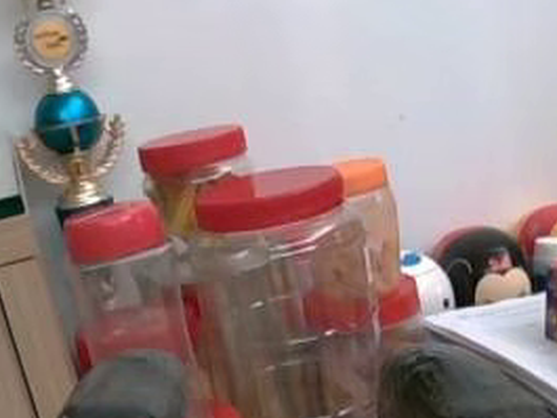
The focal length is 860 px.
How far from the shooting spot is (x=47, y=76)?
33.33 inches

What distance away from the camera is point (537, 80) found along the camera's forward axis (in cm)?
103.2

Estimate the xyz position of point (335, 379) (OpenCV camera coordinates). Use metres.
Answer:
(0.045, 0.138, 0.679)

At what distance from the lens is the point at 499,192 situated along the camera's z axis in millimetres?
1043

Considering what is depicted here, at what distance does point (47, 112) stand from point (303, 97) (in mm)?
281

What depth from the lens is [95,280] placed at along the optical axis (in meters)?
0.57

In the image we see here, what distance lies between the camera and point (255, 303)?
650mm

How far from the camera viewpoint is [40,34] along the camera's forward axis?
83.6cm

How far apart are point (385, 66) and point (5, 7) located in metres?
0.41

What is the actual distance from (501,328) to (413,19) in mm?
366

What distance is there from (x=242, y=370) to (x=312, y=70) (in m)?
0.40

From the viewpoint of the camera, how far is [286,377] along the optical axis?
2.184 ft

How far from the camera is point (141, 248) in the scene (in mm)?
576

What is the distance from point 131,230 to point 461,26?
0.56m

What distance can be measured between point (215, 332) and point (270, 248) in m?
0.09

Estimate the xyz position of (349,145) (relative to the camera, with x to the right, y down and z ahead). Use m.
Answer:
(0.079, -0.068, 0.980)

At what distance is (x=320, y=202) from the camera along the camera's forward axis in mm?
640

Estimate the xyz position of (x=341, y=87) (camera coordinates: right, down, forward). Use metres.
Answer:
(0.068, -0.131, 0.968)
